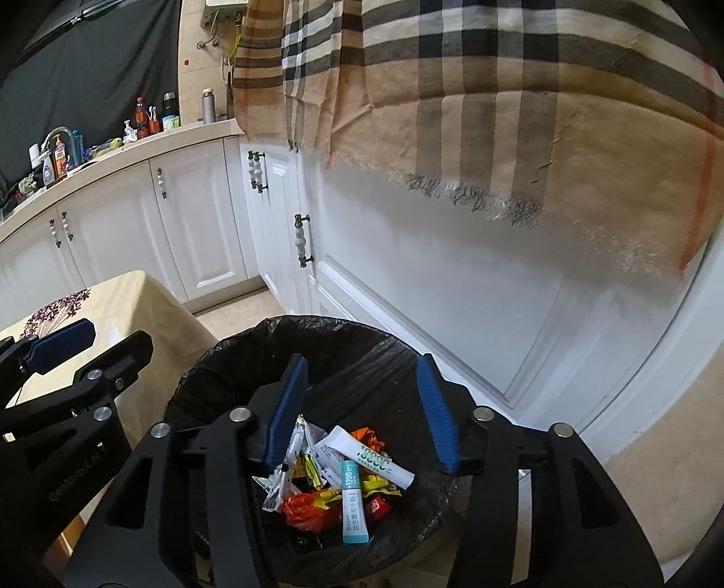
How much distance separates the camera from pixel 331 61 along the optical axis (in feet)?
0.675

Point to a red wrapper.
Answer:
[308, 507]

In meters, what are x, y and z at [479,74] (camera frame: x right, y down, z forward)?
(0.072, -0.135, 0.123)

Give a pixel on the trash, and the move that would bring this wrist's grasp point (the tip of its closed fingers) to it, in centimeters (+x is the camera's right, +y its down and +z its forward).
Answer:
(348,480), offset (-1.6, 14.6, 9.6)

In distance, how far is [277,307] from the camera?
1.141 metres

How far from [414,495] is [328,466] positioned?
0.327ft

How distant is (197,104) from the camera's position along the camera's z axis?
40.18 inches

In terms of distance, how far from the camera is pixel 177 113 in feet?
3.298

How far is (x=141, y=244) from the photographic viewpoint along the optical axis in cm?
80.7

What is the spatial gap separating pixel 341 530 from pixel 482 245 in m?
0.328

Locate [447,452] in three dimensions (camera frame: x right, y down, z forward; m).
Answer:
(0.024, 0.046, 0.067)

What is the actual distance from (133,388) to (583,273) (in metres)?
0.360

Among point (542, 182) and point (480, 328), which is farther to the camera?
point (480, 328)

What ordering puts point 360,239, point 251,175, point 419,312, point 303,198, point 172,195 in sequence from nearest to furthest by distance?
point 419,312 → point 360,239 → point 303,198 → point 251,175 → point 172,195

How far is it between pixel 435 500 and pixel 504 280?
7.89 inches

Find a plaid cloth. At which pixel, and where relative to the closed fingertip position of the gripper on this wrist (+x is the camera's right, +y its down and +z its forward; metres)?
(498, 91), offset (0.081, -0.158, -0.007)

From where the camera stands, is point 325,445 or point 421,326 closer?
point 325,445

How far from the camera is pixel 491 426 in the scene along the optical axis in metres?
0.067

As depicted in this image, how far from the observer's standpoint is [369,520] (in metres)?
0.218

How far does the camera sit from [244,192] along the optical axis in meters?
0.977
